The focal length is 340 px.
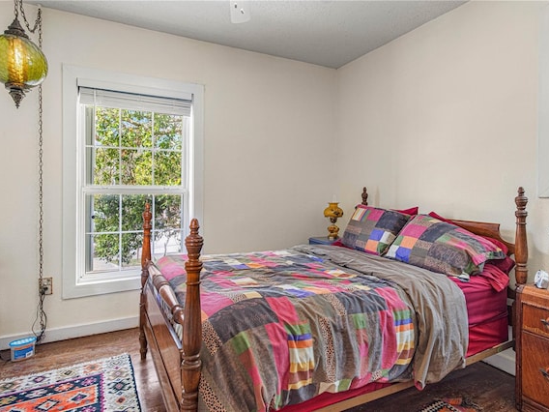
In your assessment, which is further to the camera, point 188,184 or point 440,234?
point 188,184

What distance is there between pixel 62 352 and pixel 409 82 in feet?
12.0

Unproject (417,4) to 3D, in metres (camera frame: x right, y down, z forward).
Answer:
(1.11, -1.57, 2.66)

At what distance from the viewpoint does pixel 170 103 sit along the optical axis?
10.5 ft

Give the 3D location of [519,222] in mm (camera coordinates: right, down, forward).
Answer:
(1484, 102, 2070)

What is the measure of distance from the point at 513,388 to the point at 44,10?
4321mm

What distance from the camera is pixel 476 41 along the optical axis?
8.45 feet

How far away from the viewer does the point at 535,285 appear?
1.88m

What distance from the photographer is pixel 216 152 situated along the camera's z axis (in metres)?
3.41

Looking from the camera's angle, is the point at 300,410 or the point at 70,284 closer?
the point at 300,410

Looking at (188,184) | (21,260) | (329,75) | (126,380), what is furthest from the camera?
(329,75)

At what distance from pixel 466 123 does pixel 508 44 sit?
0.57m

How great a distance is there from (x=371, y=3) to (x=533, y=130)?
148 centimetres

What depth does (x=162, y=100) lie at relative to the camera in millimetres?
3173

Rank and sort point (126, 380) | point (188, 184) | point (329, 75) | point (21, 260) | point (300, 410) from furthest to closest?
1. point (329, 75)
2. point (188, 184)
3. point (21, 260)
4. point (126, 380)
5. point (300, 410)

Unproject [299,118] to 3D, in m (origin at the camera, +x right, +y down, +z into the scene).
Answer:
(0.28, -0.99, 3.86)

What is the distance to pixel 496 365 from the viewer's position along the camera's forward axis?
7.90ft

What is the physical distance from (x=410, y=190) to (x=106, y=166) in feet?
9.00

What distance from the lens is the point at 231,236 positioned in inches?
138

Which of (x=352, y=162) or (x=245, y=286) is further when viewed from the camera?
(x=352, y=162)

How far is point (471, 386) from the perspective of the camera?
216 centimetres

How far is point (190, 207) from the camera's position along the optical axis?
3.34 meters

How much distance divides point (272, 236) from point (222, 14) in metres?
2.15
